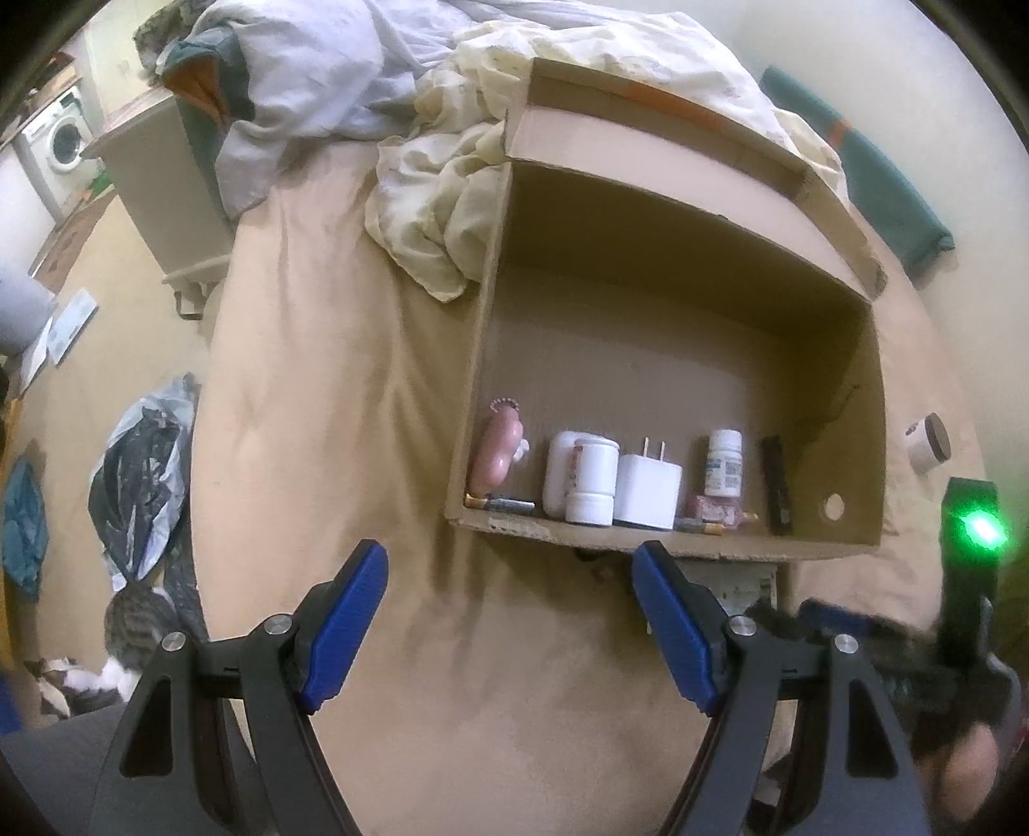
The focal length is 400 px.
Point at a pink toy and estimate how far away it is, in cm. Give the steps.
Position in the image: (495, 450)
Opposite edges: (486, 499), (517, 403)
Size in the image = √((517 - 486)² + (499 - 403)²) = 101 px
True size ≈ 6.0 cm
Distance = focal length · true size / size in the image = 400 · 6.0 / 101 = 23.8 cm
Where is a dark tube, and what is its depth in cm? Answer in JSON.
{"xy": [777, 485], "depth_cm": 26.4}
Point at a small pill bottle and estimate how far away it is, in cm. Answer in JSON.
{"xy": [723, 463], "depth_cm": 24.6}
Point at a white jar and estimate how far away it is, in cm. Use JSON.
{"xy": [592, 480], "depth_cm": 21.1}
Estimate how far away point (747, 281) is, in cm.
22.9
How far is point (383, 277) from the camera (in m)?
0.28
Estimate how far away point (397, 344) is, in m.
0.27
